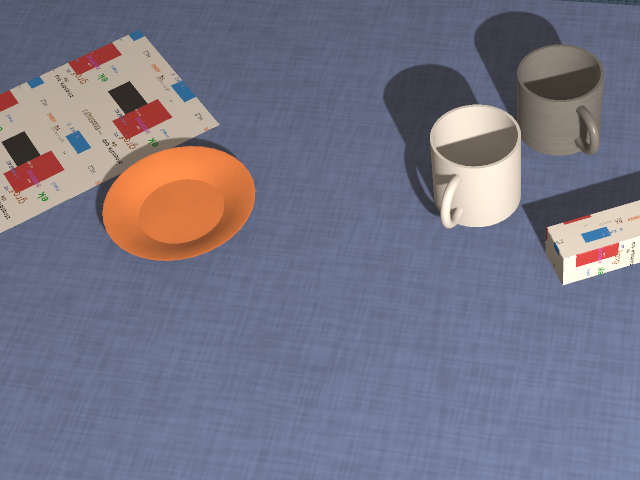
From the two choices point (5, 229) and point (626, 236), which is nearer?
point (626, 236)

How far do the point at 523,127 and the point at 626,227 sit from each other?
0.19 metres

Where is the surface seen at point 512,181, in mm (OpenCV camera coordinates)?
(192, -58, 1310)

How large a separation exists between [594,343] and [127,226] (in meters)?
0.50

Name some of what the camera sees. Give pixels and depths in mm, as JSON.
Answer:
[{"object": "mug", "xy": [560, 117], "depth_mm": 1349}]

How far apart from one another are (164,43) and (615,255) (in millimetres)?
626

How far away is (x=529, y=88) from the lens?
55.84 inches

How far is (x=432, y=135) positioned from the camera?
131.0 centimetres

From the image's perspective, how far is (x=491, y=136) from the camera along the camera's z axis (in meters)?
1.36

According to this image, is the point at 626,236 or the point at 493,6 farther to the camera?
the point at 493,6

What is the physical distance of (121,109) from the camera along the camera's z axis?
4.978 feet

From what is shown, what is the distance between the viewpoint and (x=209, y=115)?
149.4 centimetres

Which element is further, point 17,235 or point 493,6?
point 493,6

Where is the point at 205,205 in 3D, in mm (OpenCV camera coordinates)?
(-122, -37, 1397)

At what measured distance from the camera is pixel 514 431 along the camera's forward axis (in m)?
1.18

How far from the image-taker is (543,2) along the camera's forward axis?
1.56m

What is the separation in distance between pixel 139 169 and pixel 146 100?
0.422 ft

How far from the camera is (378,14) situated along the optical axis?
5.173 feet
